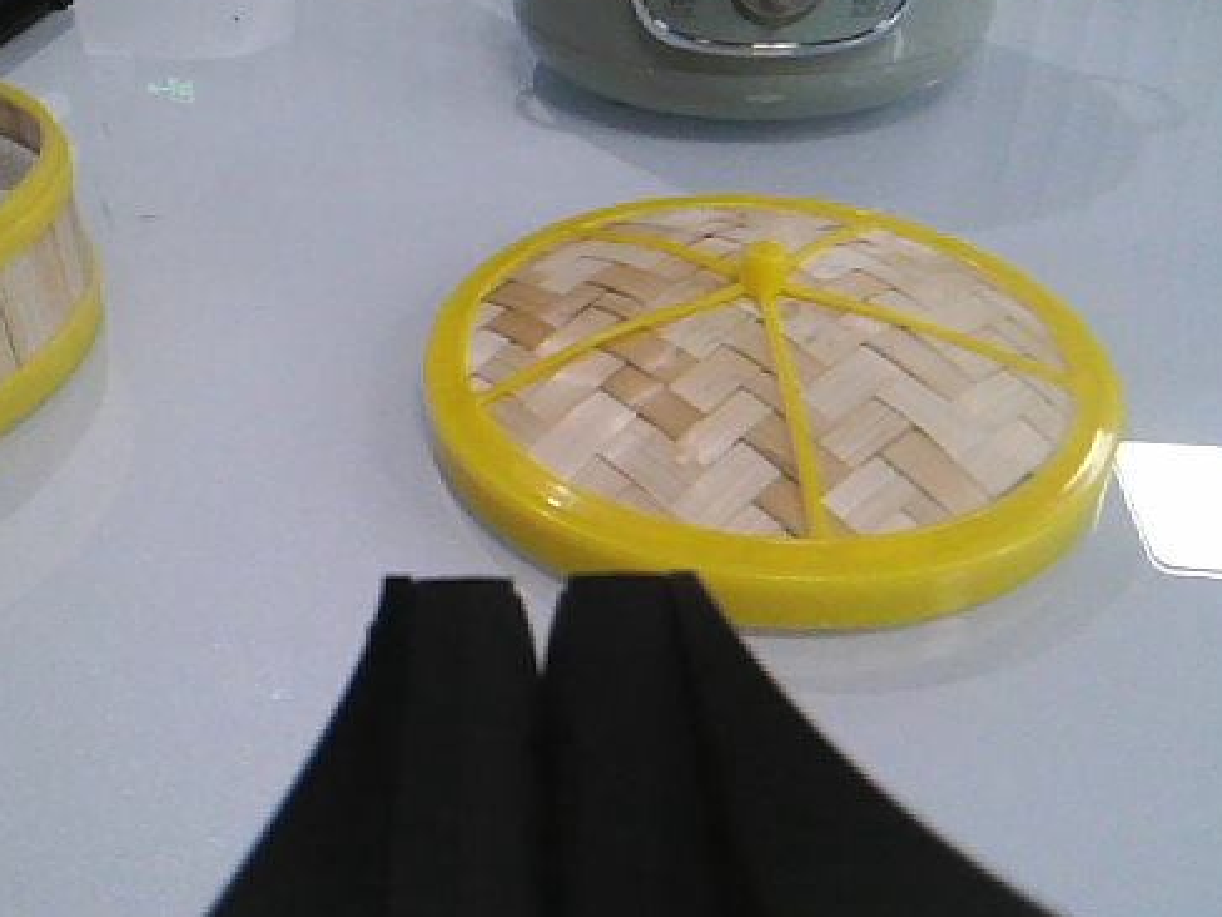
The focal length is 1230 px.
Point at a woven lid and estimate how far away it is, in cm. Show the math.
Position in the image: (805, 402)
Edge pixels: (428, 353), (1107, 466)
Apparent size = sqrt((1107 - 428)**2 + (466 - 353)**2) = 688 px
Actual size ~ 20.7 cm
Depth = focal length * actual size / apparent size = 1230 * 20.7 / 688 = 37.0 cm
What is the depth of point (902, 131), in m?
0.598
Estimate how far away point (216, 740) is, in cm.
30.2
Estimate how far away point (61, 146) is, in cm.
44.5
